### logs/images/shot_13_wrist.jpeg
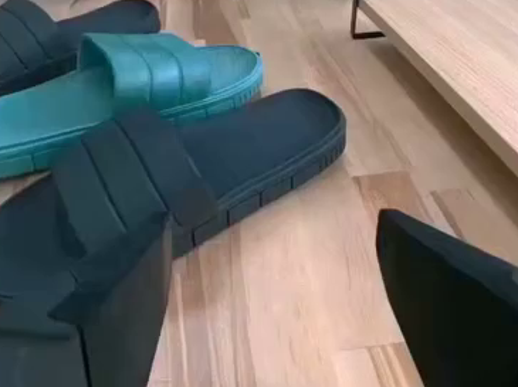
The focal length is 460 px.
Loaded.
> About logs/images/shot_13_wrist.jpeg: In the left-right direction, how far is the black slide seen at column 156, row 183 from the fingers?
Left: 2.0 inches.
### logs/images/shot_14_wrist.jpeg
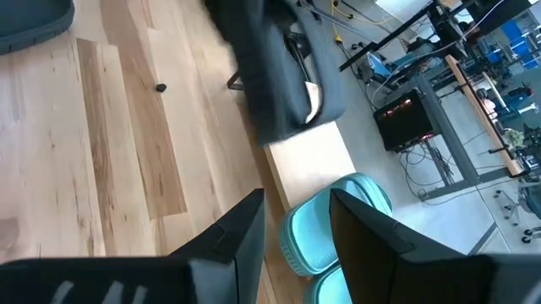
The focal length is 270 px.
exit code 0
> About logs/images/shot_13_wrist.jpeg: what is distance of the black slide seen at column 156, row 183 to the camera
9.2 inches.
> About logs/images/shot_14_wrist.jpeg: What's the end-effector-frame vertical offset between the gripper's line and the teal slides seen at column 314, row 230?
Down: 5.7 inches.
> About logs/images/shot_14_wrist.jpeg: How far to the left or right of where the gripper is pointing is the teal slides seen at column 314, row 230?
Right: 1.4 inches.
